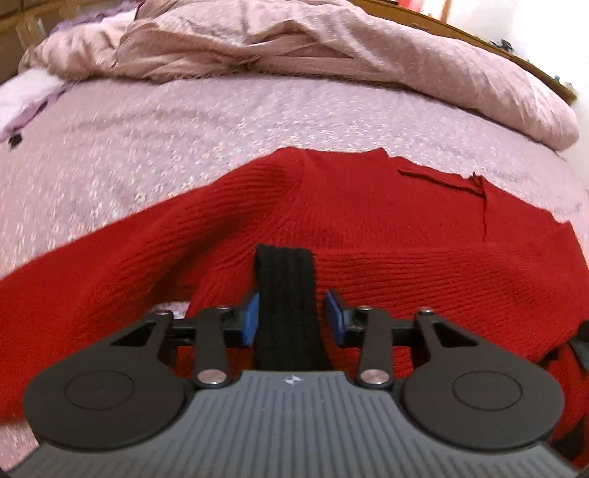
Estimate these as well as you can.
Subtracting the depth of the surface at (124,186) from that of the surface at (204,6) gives 0.227 m.
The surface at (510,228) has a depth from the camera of 0.241 m.
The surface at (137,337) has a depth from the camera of 0.079 m.
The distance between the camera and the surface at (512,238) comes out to 0.232 m.
